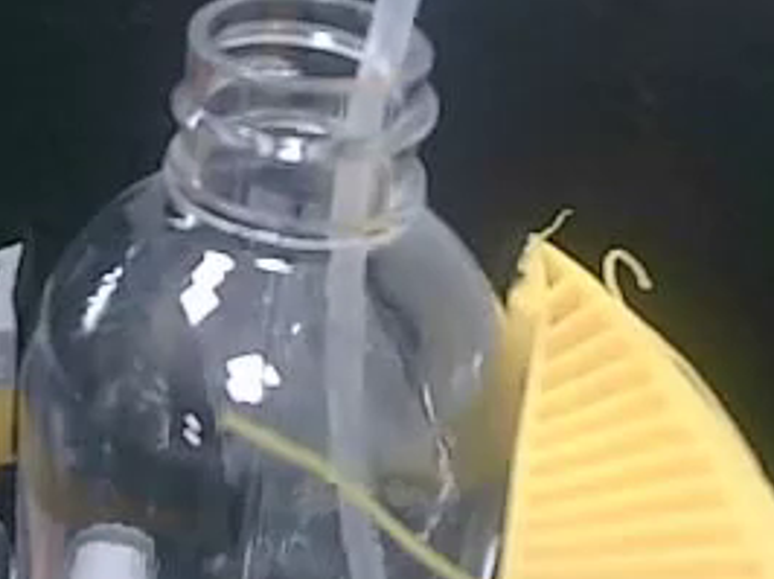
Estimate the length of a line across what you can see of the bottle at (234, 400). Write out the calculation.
Actual size ≈ 3.9 cm
Edge pixels: (21, 400), (478, 400)
Size in the image = 478 − 21 = 457 px
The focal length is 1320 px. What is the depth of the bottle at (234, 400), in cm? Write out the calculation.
Depth = focal length × actual size / size in the image = 1320 × 3.9 / 457 = 11.3 cm
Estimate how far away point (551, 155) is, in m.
0.446
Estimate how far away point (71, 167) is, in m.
0.386
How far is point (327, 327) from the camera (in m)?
0.106
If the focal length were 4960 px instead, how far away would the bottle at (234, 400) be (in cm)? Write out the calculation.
Depth = focal length × actual size / size in the image = 4960 × 3.9 / 457 = 42.3 cm
